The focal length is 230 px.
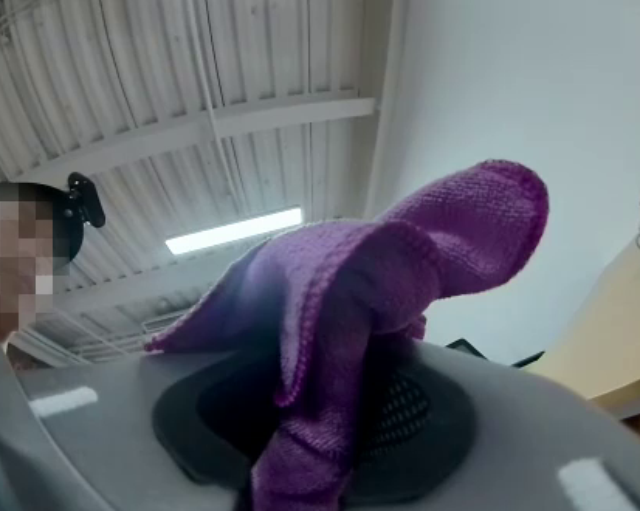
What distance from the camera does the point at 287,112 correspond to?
1.47 meters

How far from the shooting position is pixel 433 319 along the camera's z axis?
7.172 ft

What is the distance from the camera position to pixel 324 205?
108.36 inches

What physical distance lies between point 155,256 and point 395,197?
8.883 feet

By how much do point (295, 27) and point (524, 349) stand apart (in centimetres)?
275.1

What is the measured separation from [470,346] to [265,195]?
85.64 inches

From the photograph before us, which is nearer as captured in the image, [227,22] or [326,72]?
[227,22]

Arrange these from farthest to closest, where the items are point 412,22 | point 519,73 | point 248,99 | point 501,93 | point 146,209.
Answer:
point 146,209, point 248,99, point 412,22, point 501,93, point 519,73

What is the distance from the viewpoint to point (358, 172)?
2.31 metres

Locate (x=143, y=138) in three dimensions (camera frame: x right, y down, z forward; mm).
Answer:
(-1236, -758, 1268)

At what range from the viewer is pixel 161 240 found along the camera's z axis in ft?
7.58

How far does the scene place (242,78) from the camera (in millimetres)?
1384

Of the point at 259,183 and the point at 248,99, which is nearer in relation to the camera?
the point at 248,99

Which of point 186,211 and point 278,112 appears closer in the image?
point 278,112

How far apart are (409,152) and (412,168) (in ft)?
0.42

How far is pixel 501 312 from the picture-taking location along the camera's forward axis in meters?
1.37

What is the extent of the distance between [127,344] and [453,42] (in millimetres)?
5597

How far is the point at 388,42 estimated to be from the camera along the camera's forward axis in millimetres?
1170

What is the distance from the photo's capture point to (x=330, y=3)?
1106 mm

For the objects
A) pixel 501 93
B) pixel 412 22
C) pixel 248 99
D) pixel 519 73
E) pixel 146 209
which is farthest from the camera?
pixel 146 209

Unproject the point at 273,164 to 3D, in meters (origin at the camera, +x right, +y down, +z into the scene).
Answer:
(-0.449, -0.851, 2.088)

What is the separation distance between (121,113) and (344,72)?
181.1 centimetres

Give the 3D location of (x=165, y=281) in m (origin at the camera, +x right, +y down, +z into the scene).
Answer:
(-1.887, 0.364, 2.617)
